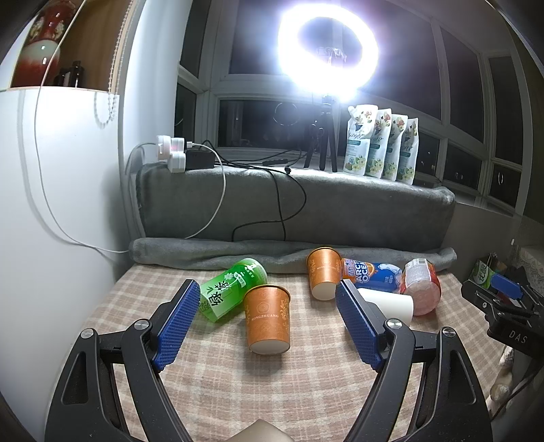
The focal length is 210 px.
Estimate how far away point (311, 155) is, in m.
0.495
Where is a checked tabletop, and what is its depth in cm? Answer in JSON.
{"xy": [306, 391], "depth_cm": 19.4}
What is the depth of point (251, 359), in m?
0.240
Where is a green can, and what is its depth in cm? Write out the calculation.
Position in the image: (231, 289)
Opposite edges: (220, 273), (241, 303)
Apparent size = sqrt((241 - 220)**2 + (303 - 273)**2) = 37 px
Real size ~ 5.6 cm
Depth = focal length * real size / apparent size = 210 * 5.6 / 37 = 31.8 cm
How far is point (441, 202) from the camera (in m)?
0.414
